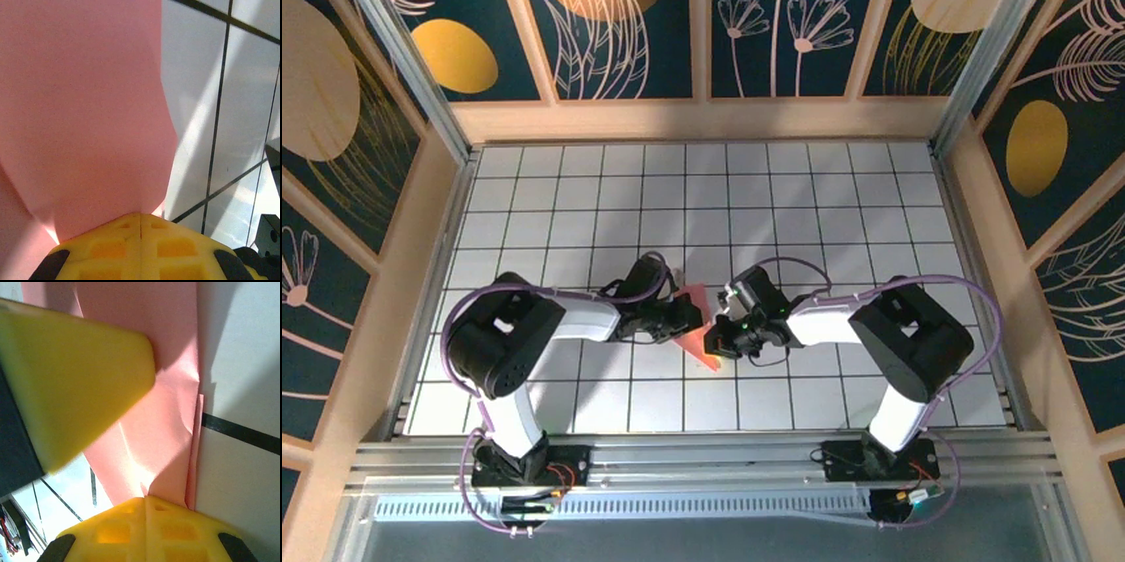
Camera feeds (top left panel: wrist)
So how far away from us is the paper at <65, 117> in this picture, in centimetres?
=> Roughly 6.3 cm.
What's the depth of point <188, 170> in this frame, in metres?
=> Point <188, 170> sits about 0.118 m away.
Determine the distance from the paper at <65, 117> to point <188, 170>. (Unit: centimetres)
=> approx 7.4 cm
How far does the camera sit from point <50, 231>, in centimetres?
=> 6.7 cm, roughly.
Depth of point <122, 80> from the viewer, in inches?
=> Roughly 3.0 in.
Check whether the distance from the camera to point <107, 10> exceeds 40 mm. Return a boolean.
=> true
